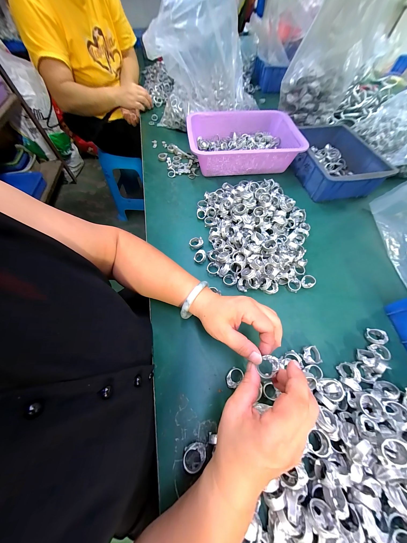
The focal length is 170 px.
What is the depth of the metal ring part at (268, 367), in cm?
20.5
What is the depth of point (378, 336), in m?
0.280
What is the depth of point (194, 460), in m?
0.212
